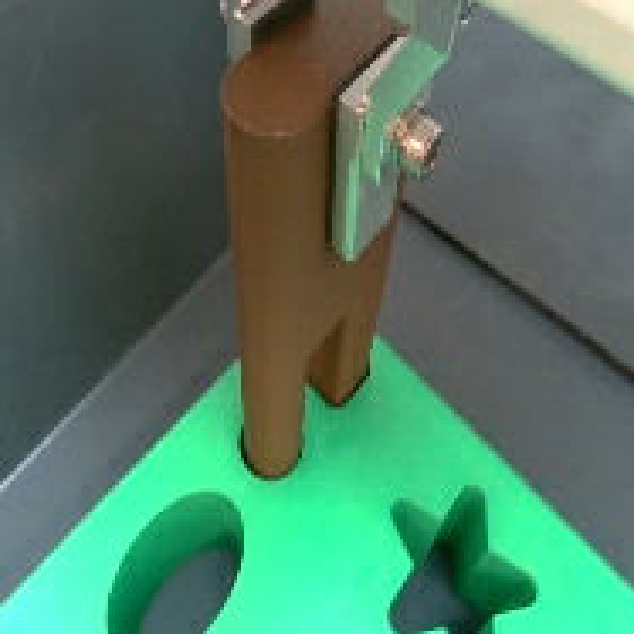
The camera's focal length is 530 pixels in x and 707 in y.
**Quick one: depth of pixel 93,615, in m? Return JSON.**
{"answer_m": 0.184}

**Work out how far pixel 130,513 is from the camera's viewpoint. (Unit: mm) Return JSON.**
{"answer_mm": 198}

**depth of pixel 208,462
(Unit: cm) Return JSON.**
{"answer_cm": 21.0}

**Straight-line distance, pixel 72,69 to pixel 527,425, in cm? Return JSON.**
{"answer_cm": 26.5}

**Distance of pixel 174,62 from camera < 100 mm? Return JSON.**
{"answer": false}

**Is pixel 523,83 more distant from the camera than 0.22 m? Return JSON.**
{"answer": true}

